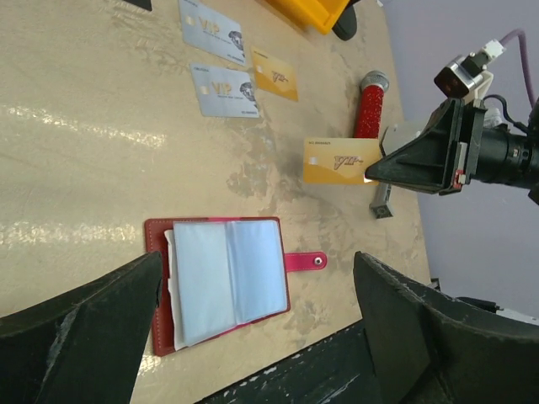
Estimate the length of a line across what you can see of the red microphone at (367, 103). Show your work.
True size ≈ 4.1 cm
Edges: (359, 102), (382, 107)
Apparent size = √((382 - 359)² + (107 - 102)²) = 24 px
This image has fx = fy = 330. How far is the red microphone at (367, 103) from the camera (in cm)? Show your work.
Depth = focal length · true size / apparent size = 330 · 4.1 / 24 = 56.4 cm
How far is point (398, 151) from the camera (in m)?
0.362
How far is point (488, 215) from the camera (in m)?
0.705
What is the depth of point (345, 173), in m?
0.376
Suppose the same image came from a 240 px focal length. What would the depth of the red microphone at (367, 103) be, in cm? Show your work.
Depth = focal length · true size / apparent size = 240 · 4.1 / 24 = 41.0 cm
